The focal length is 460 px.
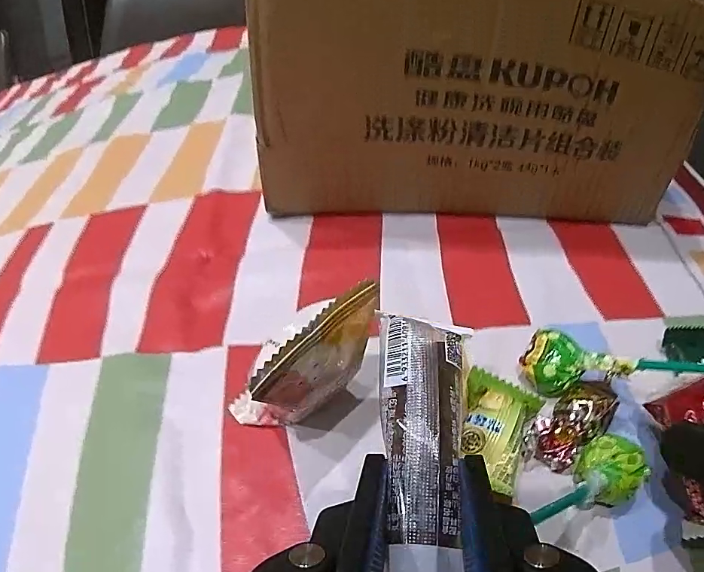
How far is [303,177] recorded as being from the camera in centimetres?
22.8

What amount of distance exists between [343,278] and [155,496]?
0.126 m

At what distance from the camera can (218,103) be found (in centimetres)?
37.3

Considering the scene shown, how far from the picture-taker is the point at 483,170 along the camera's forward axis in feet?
0.736

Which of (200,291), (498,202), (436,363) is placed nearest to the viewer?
(436,363)

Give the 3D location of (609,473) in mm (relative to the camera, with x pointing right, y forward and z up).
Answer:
(83, 124, -60)

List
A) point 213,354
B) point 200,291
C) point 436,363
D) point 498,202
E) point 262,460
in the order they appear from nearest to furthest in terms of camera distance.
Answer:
point 436,363 < point 262,460 < point 213,354 < point 200,291 < point 498,202

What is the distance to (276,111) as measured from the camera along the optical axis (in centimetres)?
20.0

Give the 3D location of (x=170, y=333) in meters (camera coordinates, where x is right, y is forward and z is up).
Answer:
(-0.082, 0.196, -0.019)

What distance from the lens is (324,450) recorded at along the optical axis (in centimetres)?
15.7

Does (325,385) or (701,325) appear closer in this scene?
(325,385)

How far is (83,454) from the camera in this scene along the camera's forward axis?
15.6 cm

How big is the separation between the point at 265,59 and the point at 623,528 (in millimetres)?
234

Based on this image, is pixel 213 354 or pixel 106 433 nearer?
pixel 106 433

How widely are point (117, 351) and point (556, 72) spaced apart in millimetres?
232

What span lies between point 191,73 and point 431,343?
44.5cm

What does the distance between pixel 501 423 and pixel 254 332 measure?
0.108 m

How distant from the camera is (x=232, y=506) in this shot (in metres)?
0.142

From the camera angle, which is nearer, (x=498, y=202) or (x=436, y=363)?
(x=436, y=363)

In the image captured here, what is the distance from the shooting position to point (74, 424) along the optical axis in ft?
0.541

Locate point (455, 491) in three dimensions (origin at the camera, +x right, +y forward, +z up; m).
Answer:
(0.025, 0.105, -0.051)

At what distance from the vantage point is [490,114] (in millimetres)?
200

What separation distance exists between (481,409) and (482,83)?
0.140 meters
